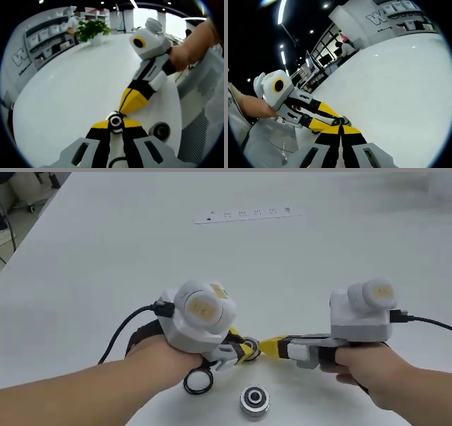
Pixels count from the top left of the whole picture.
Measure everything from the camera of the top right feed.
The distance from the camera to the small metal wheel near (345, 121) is 13.3 cm.
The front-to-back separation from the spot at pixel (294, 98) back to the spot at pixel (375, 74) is 9.4 cm.
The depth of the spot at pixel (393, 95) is 13.0 cm.
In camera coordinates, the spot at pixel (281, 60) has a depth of 245.5 cm.
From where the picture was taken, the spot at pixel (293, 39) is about 39.9 cm away.
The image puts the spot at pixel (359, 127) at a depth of 12.5 cm.
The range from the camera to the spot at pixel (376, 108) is 13.6 cm.
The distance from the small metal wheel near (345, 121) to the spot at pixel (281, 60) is 391.3 cm.
